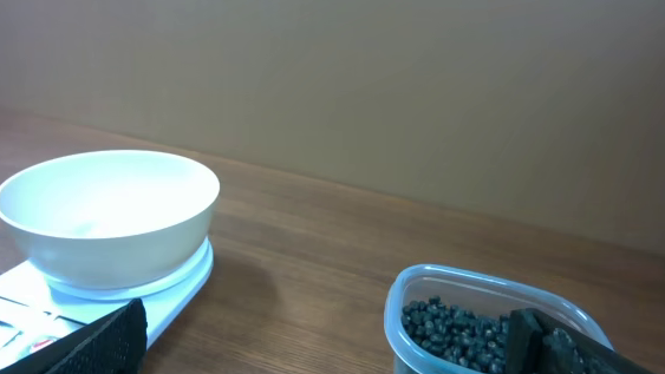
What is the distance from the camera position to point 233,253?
0.43 metres

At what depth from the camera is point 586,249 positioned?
0.55 meters

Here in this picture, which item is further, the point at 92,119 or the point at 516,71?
the point at 92,119

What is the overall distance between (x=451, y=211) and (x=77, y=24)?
0.71 meters

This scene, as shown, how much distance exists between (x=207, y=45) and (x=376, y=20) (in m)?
0.27

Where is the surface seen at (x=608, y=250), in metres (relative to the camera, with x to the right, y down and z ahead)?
(0.408, 0.094, 0.559)

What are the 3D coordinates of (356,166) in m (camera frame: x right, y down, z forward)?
(0.039, -0.033, 0.632)

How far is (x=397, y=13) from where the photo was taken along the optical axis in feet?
1.73

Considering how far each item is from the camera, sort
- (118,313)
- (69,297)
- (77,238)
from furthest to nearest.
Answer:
(69,297) → (77,238) → (118,313)

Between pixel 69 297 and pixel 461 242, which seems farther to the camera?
pixel 461 242

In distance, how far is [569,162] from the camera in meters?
0.55

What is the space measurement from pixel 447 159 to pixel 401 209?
10.5 cm

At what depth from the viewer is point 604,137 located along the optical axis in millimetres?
525

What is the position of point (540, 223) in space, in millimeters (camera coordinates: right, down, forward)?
(325, 57, 594)

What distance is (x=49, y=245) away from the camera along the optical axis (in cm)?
25.8

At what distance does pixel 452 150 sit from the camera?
583mm

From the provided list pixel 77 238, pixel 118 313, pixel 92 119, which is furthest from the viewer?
pixel 92 119

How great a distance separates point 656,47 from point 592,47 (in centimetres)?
7.1

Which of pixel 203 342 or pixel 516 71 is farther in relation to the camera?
pixel 516 71

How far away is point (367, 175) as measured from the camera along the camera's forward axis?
0.63 metres

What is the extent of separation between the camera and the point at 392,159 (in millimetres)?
612

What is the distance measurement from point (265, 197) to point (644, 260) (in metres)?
0.56

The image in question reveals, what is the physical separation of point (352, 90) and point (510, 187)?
28.3cm
